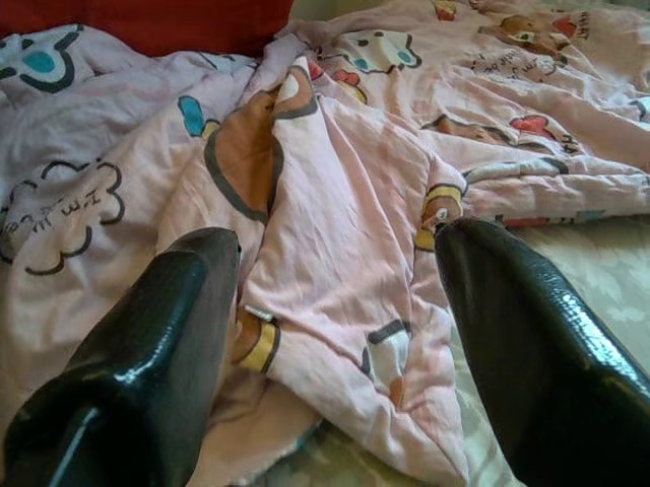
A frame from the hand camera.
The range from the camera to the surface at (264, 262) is three hundred three millimetres.
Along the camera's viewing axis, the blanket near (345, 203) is three hundred sixty-two millimetres out.
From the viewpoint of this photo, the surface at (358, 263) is three hundred forty-one millimetres away.
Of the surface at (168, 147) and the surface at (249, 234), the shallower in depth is the surface at (249, 234).
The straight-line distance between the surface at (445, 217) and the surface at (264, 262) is one hundred eighty-eight millimetres.
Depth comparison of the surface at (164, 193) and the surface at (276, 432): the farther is the surface at (164, 193).
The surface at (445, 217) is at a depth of three hundred ninety-one millimetres.
